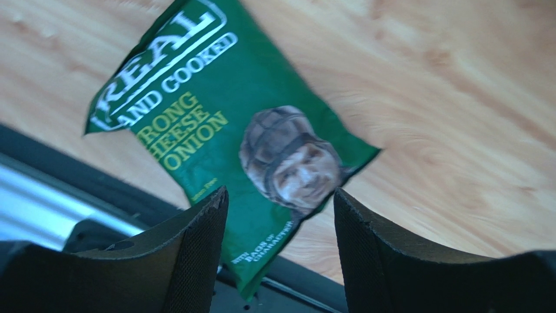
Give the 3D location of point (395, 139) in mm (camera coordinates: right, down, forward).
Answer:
(125, -22, 310)

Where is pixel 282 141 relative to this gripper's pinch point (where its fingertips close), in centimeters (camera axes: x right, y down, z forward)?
(0.1, -3.3, 7.6)

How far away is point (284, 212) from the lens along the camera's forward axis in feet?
0.798

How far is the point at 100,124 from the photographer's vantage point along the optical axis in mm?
228

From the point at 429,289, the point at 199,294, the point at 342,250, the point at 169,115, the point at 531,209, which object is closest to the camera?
the point at 429,289

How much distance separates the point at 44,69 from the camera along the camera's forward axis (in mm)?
261

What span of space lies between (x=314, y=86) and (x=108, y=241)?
0.260m

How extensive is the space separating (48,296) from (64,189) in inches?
11.73

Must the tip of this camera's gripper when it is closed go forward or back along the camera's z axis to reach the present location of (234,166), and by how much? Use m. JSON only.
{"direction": "forward", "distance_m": 0.068}

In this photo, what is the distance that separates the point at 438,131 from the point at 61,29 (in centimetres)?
39.5

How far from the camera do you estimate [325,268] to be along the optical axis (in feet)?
1.040

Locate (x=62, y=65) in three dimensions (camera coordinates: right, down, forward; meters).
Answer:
(-0.207, -0.088, 0.263)

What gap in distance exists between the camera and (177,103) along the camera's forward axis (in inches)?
8.26

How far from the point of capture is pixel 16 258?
1.33 inches

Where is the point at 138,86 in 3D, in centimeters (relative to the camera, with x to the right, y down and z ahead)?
(-10.7, -5.4, 21.0)

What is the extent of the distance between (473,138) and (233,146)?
279 mm

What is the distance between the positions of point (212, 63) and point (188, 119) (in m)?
0.049

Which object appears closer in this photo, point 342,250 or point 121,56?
point 342,250

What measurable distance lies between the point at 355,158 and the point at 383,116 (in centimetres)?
7.6

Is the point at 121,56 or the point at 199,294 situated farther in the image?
the point at 121,56

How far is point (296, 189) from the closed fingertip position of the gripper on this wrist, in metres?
0.091

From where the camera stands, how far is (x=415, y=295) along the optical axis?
0.190ft

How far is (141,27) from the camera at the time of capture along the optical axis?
26.8cm

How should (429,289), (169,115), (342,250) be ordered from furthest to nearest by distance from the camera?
1. (169,115)
2. (342,250)
3. (429,289)

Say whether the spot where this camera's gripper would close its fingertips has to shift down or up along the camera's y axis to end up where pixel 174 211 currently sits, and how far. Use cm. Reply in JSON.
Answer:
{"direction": "down", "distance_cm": 3.4}

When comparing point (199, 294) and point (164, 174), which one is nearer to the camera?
point (199, 294)

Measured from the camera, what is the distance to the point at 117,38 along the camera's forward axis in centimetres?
26.6
